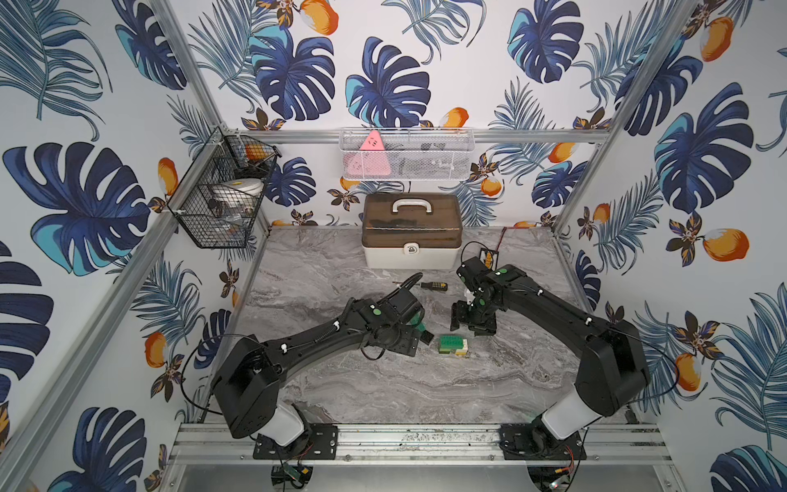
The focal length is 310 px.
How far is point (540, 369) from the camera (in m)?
0.882
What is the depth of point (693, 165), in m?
0.692
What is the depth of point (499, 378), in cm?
87.0
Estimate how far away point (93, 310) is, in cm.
55.0
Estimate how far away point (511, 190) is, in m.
1.130
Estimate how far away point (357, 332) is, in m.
0.541
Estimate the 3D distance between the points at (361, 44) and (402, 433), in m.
0.993
